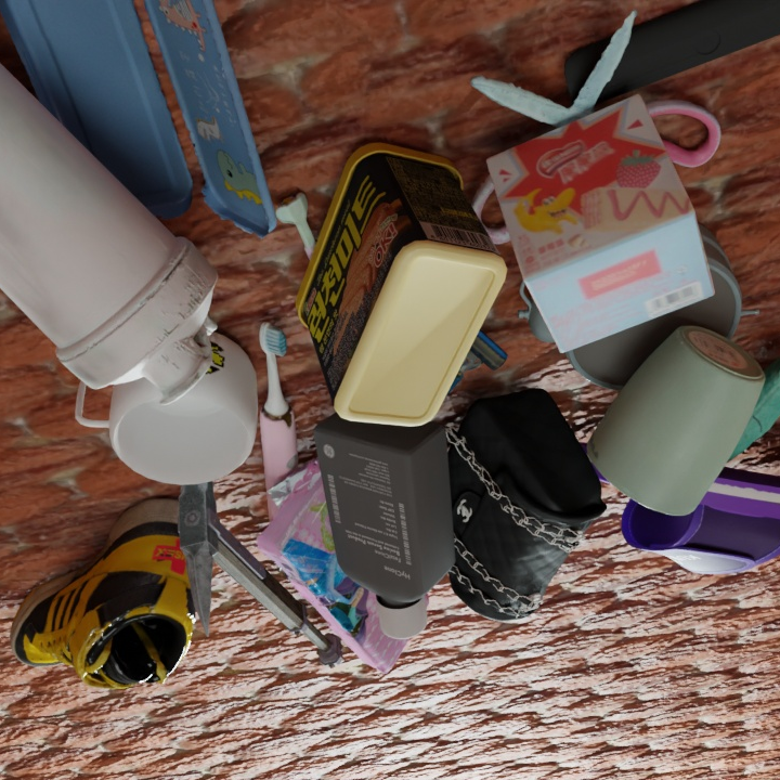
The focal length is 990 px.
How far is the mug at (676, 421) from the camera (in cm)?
65.9
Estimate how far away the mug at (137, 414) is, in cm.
65.6
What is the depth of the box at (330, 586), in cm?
80.8
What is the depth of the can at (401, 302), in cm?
57.7
